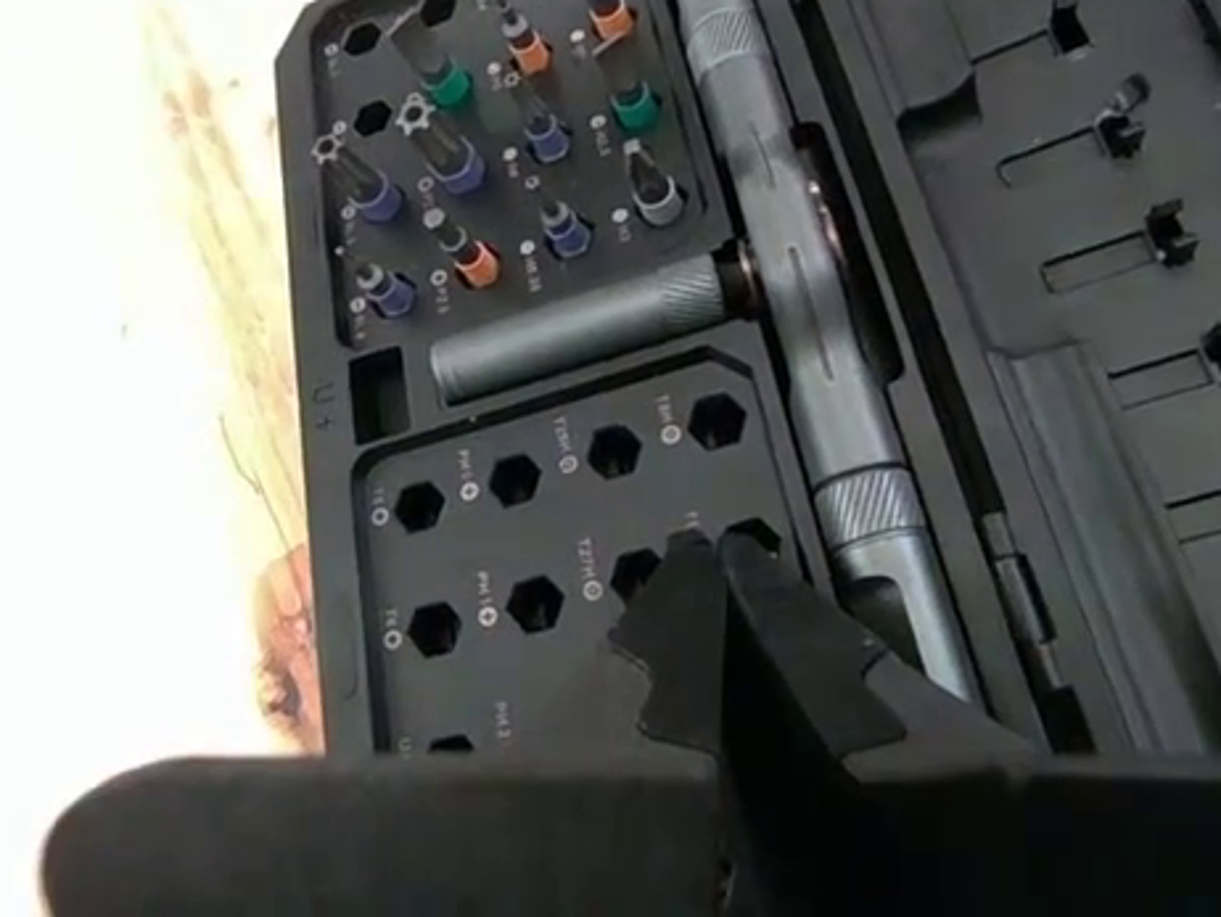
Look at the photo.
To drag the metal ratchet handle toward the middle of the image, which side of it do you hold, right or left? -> left
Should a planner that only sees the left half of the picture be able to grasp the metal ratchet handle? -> no
